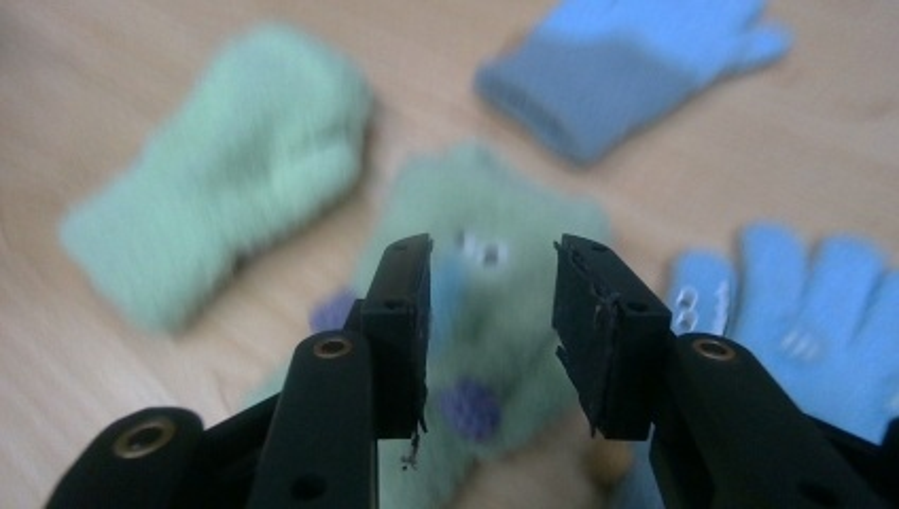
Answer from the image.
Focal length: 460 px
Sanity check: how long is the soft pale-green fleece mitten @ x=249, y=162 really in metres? 0.108 m.
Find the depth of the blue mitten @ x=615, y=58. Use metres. 0.173 m.
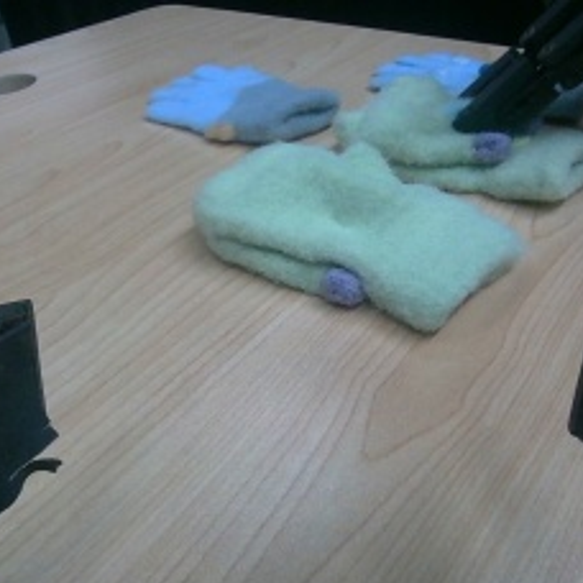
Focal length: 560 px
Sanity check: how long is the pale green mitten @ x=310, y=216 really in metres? 0.110 m.
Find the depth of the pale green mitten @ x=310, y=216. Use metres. 0.206 m.
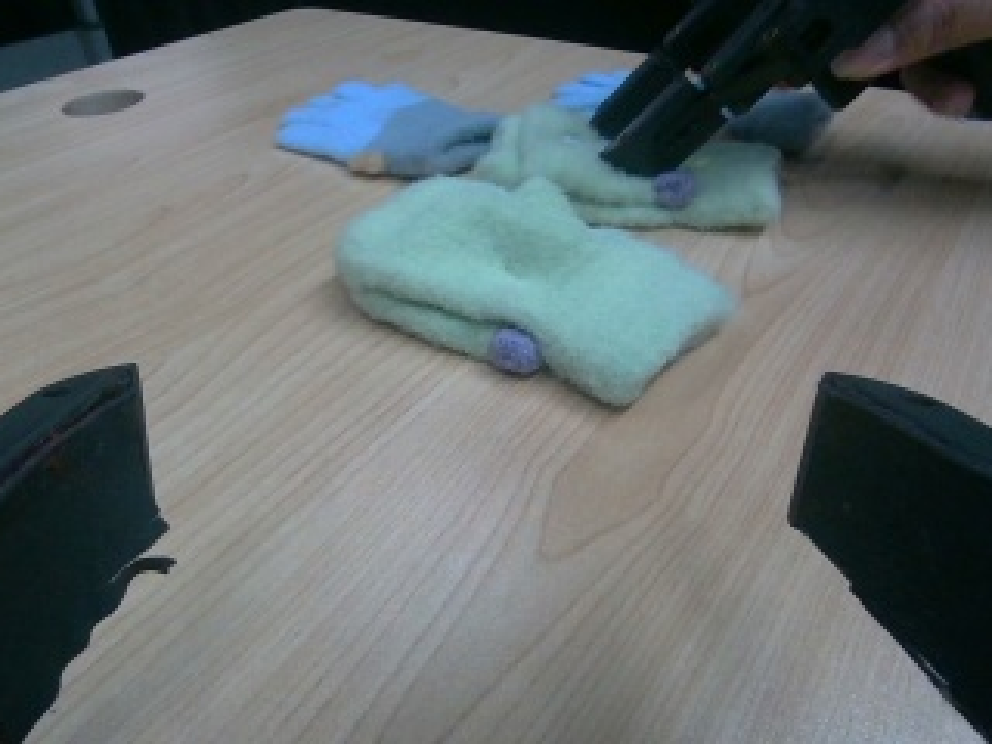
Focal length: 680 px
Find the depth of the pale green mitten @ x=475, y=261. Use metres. 0.207 m.
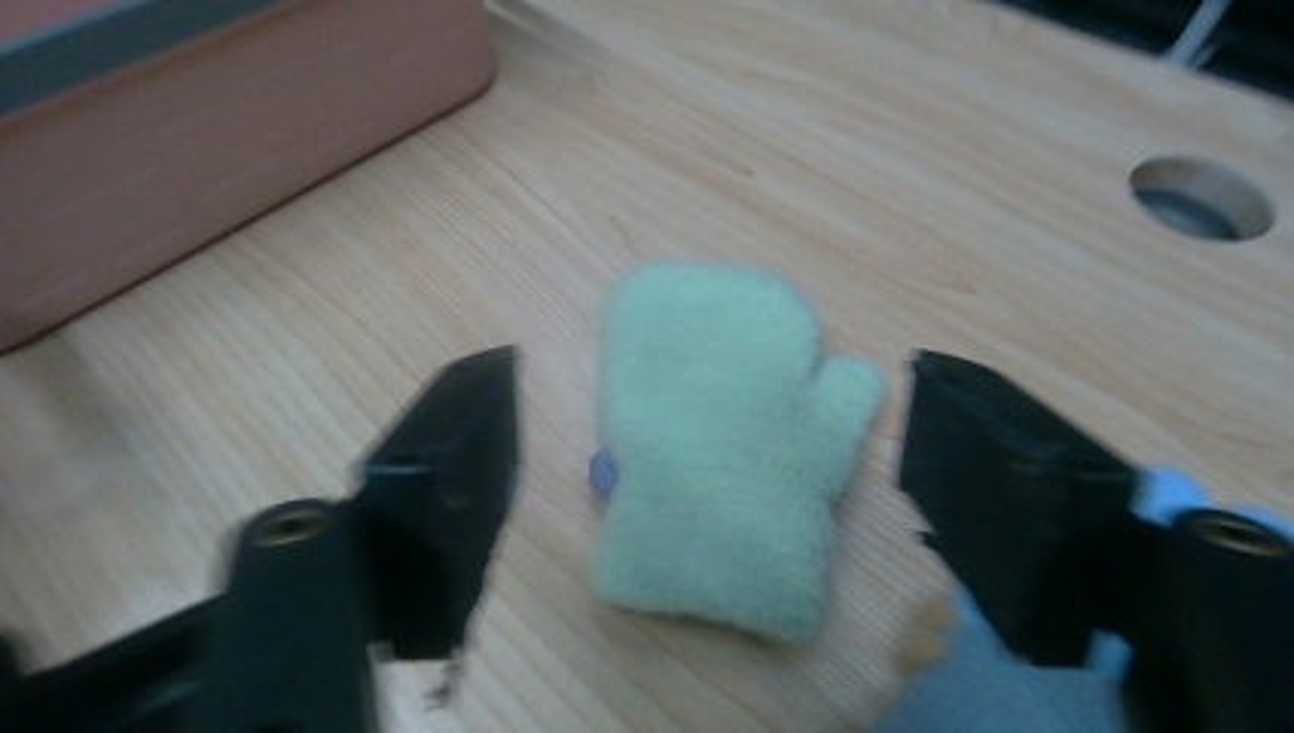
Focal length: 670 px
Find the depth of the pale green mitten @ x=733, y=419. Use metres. 0.186 m.
